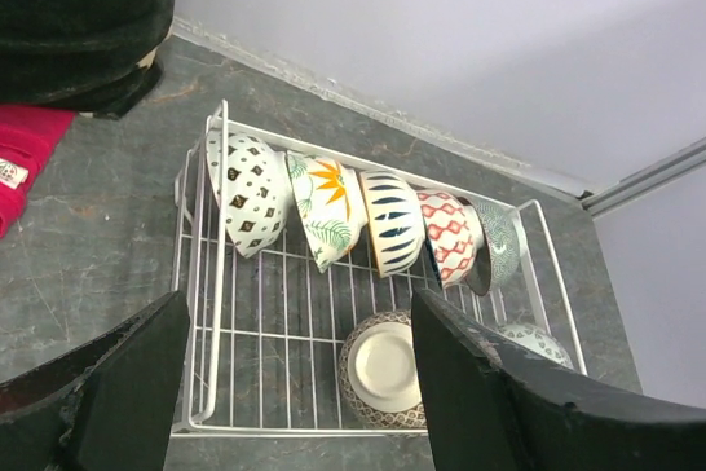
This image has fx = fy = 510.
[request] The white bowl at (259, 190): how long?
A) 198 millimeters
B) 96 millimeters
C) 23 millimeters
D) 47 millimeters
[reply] B
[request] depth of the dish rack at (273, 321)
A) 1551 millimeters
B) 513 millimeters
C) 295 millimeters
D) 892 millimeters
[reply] B
